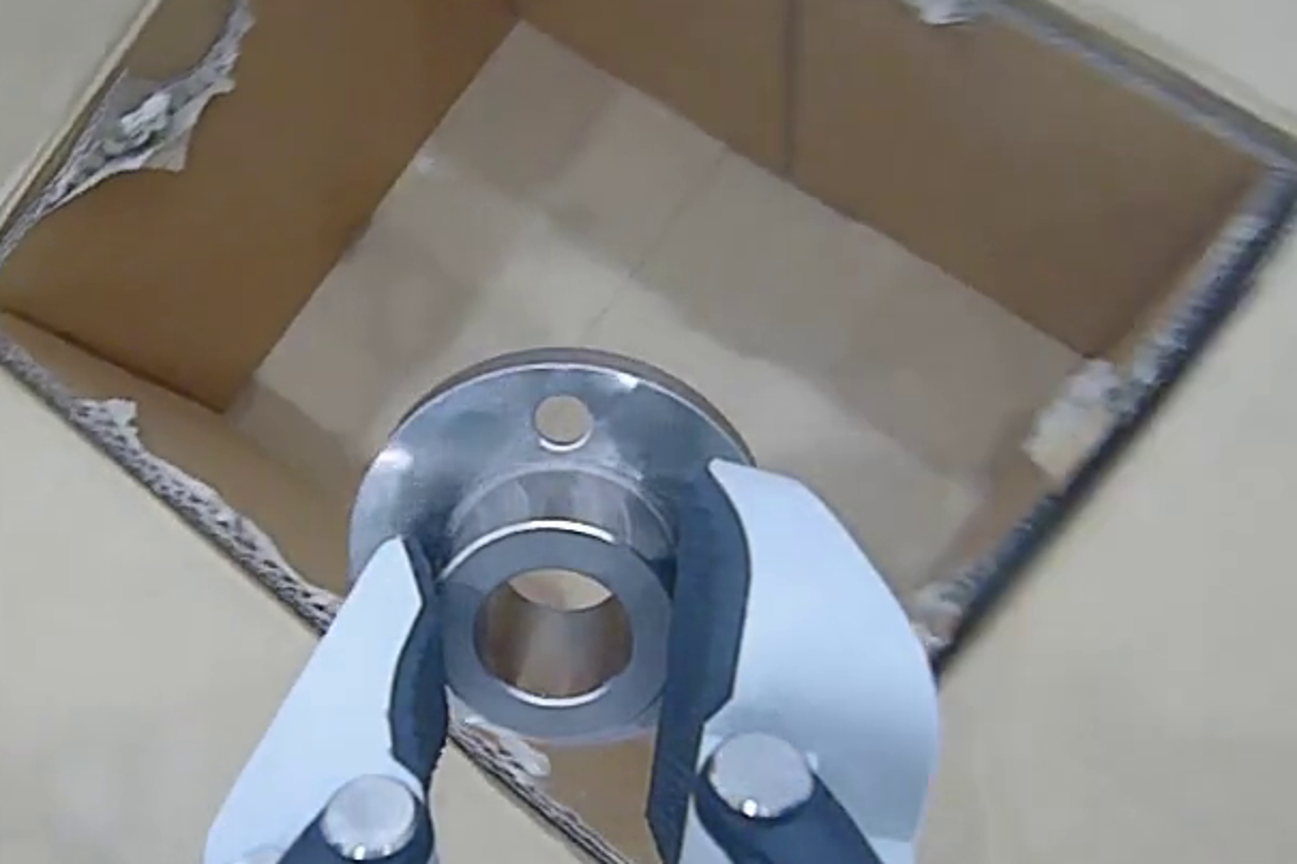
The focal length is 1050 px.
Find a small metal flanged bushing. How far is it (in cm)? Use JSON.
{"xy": [528, 472], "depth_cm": 12.6}
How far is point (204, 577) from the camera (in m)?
0.283
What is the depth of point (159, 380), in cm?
41.7
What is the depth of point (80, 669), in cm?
28.2
